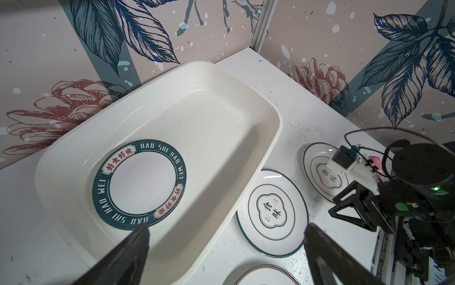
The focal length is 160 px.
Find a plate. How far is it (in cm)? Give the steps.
Position in the image: (272, 211)
Edge pixels: (256, 249), (295, 185)
Span in the image = sqrt((295 - 256)^2 + (249 - 185)^2) = 75 px
True span: about 17.3 cm
Depth = focal length * true span / span in the image = 160 * 17.3 / 75 = 36.9 cm
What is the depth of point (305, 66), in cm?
68.8
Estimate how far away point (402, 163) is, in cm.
23.1
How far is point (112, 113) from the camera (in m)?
0.35
